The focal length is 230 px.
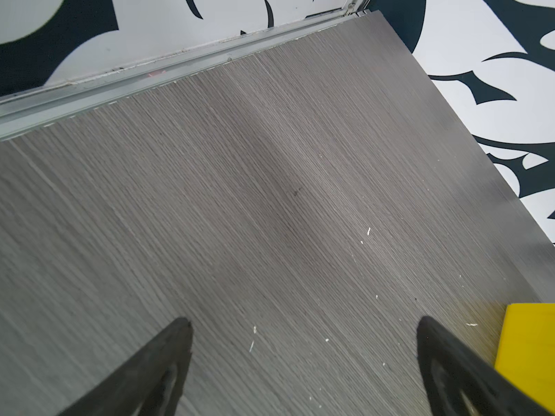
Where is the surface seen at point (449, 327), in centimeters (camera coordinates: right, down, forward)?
(21.1, 13.7, 27.2)

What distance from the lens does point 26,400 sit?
0.141 m

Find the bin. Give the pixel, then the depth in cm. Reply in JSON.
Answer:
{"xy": [554, 360], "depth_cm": 23.9}

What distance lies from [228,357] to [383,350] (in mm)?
155

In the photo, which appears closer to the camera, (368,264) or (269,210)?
(269,210)

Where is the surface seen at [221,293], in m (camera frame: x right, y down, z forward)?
(-0.044, 0.064, 0.192)

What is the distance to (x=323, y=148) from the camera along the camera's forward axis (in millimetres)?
287

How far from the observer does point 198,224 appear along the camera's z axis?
0.203m

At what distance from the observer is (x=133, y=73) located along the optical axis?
0.897 ft

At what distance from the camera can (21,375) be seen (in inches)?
5.63

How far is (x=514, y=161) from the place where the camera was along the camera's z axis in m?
0.453

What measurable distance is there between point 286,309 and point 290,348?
29mm

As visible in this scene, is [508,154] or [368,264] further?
[508,154]

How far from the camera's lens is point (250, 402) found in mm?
177

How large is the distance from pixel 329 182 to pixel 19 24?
0.976 feet

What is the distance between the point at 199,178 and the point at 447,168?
0.405m

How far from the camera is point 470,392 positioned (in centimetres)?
6.3

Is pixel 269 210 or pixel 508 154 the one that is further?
pixel 508 154
